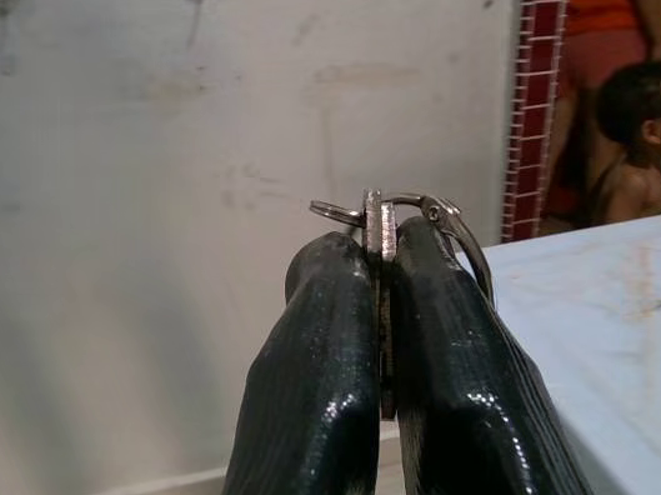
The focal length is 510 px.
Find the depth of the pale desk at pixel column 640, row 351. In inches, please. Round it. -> 11
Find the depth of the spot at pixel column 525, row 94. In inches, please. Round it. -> 31
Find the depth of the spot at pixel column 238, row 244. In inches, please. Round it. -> 32
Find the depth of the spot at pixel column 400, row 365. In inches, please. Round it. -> 3
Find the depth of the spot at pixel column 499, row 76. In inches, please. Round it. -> 31
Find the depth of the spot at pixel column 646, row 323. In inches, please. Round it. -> 12
